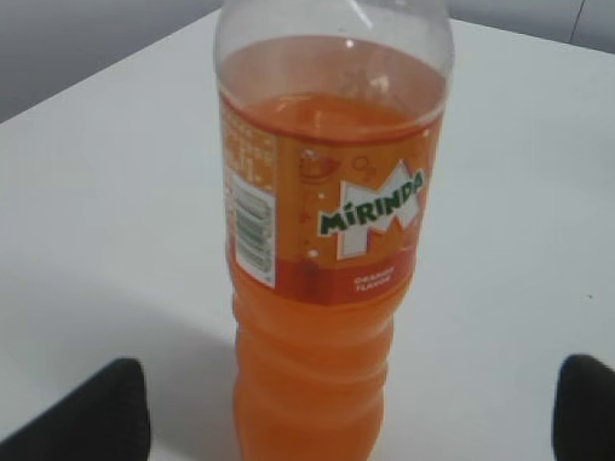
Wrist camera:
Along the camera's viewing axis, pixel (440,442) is two hundred forty-seven millimetres out.
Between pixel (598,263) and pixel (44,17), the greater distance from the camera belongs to pixel (44,17).
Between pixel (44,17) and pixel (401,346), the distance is four hundred thirty-three millimetres.
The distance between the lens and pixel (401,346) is two hundred eighty-six millimetres.
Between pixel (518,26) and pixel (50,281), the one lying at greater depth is pixel (518,26).
